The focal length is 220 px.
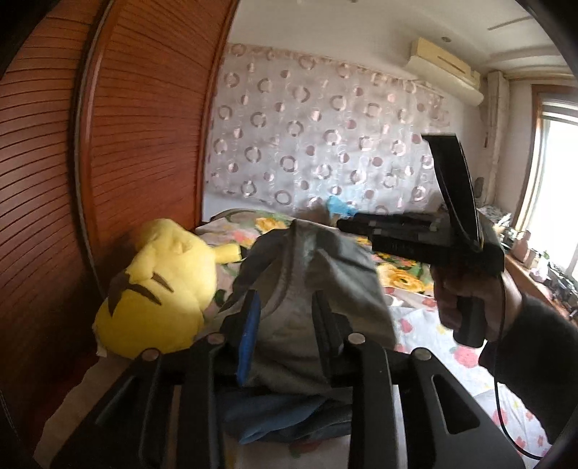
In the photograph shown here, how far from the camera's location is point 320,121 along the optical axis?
1667 millimetres

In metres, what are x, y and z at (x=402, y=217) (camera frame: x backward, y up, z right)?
(-0.229, 0.026, 0.131)

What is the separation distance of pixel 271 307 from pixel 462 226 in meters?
0.180

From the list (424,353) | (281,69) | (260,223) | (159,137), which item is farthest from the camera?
(281,69)

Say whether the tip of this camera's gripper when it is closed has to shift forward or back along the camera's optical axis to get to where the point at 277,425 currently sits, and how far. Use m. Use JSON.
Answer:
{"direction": "back", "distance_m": 0.025}

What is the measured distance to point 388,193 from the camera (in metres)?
1.880

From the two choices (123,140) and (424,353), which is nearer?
(424,353)

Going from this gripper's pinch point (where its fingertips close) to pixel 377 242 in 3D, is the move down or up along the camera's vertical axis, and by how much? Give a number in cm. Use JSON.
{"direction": "up", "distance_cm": 3.3}

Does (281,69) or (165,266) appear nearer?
(165,266)

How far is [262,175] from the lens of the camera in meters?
1.906

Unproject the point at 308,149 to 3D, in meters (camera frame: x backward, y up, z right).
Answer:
(-1.784, 0.778, 0.178)

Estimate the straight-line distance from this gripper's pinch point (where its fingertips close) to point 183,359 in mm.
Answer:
75

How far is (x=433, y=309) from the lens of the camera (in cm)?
37.0

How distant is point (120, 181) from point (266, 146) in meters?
1.502

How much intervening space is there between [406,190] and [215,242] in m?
1.756

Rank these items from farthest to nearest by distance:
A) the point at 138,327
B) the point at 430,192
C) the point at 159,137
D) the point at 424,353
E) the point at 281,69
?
the point at 430,192 → the point at 281,69 → the point at 159,137 → the point at 138,327 → the point at 424,353

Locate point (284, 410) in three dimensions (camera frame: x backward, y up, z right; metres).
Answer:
(-0.117, -0.114, -0.002)

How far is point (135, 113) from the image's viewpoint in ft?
1.407

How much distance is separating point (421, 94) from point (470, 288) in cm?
216.2

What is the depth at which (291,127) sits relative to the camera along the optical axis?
5.603ft

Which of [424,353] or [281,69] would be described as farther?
[281,69]

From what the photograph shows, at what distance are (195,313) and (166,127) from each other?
2.010 feet

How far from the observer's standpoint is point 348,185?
191.0 centimetres

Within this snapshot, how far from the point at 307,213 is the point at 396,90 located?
145.4 centimetres

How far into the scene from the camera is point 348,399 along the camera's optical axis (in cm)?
12.8

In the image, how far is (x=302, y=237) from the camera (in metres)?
0.280

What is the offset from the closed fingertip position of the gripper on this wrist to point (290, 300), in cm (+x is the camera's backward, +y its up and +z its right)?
(-7.4, -2.3, 0.4)
